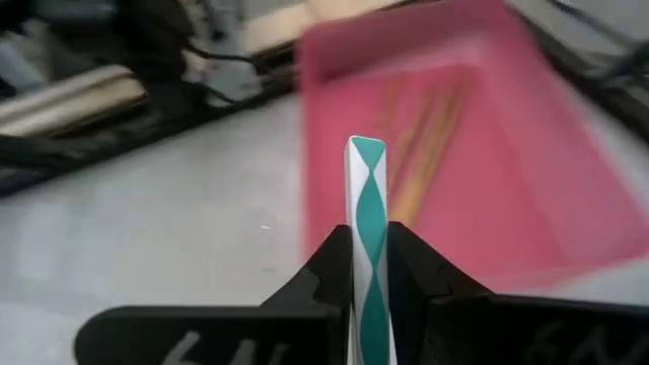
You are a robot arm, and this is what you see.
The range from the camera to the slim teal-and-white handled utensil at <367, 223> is 10 cm.
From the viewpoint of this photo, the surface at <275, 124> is 34 cm away.
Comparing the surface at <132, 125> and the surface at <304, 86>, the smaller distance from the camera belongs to the surface at <304, 86>.
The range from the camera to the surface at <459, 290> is 6 cm.
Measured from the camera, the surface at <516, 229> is 25 cm away.
